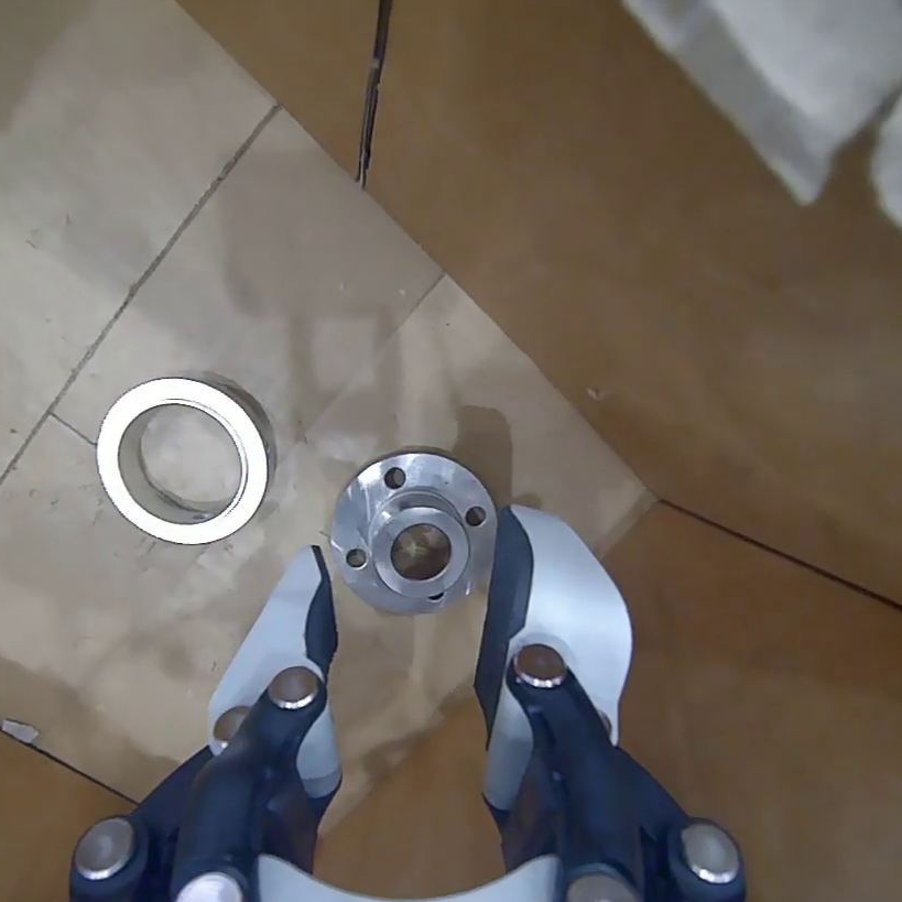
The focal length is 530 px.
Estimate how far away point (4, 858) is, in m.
0.164
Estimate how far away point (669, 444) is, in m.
0.143
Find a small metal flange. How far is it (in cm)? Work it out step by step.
Position in the image: (415, 520)
Opposite edges: (413, 452), (413, 612)
Span in pixels = 612 - 452 = 160 px
Real span: about 5.5 cm
Distance from the camera = focal length * real span / span in pixels = 530 * 5.5 / 160 = 18.2 cm
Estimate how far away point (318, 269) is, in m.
0.162
